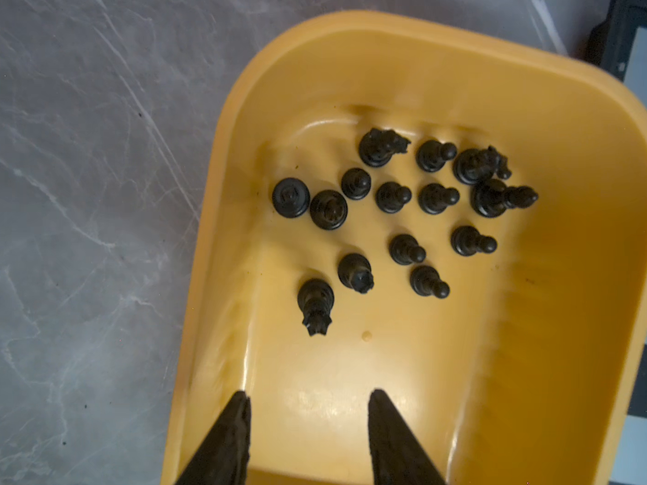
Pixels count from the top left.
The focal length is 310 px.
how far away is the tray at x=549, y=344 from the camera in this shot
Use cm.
16

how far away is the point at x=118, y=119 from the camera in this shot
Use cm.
16

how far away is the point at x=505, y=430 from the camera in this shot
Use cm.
17

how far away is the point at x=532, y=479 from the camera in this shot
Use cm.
15

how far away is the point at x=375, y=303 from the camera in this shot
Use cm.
17

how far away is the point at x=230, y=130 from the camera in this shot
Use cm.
10

